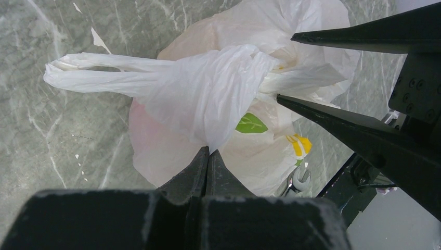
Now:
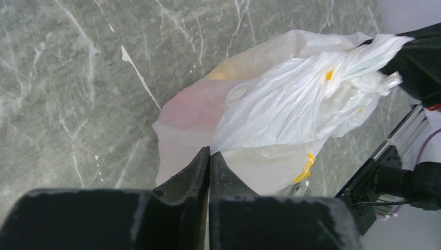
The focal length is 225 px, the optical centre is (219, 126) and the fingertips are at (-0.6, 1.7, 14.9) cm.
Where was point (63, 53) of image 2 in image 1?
[22, 41]
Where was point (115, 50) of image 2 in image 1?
[84, 33]
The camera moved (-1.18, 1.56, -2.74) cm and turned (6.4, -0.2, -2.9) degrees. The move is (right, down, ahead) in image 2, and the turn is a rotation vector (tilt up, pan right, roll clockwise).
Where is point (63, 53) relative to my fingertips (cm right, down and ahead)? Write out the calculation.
Same point in image 1: (22, 41)
Lens distortion: small
With the camera's turn undone = (22, 41) rotated by (-6.4, 0.2, 2.9) degrees = (34, 60)
Parallax in x = 34 − 63 = -29 px
Pixels from centre = 34 − 219 = -185 px
Depth = (focal length × move right − pixels from centre × move ahead) ÷ parallax = (225 × (-1.18) − (-185) × (-2.74)) ÷ (-29) = (-265.5 − 506.9) ÷ (-29) = -772.4 ÷ (-29) = 26.6 cm
Right of the camera ≈ -18.7 cm
Down from the camera ≈ -8.8 cm
Offset = (right, down, depth) − fingertips = (-18.7, -8.8, 26.6) − (-0.6, 1.7, 14.9) = (-18.1, -10.5, 11.7) cm
Between the fingers? no
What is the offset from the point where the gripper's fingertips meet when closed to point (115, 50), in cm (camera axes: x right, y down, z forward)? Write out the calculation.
Same point in image 1: (84, 33)
Lens distortion: small
With the camera's turn undone = (84, 33) rotated by (-6.4, 0.2, 2.9) degrees = (94, 55)
Parallax in x = 94 − 115 = -21 px
Pixels from centre = 94 − 219 = -125 px
Depth = (focal length × move right − pixels from centre × move ahead) ÷ parallax = (225 × (-1.18) − (-125) × (-2.74)) ÷ (-21) = (-265.5 − 342.5) ÷ (-21) = -608 ÷ (-21) = 29.0 cm
Right of the camera ≈ -13.6 cm
Down from the camera ≈ -9.9 cm
Offset = (right, down, depth) − fingertips = (-13.6, -9.9, 29.0) − (-0.6, 1.7, 14.9) = (-13.0, -11.6, 14.1) cm
Between the fingers? no
